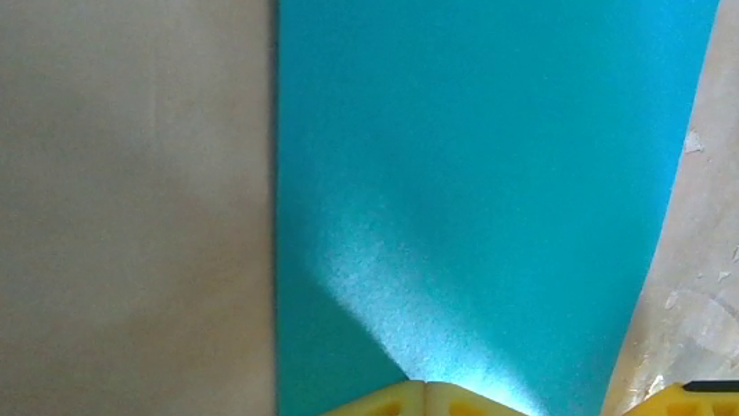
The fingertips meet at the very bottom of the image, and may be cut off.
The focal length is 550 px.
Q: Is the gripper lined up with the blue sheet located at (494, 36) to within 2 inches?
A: no
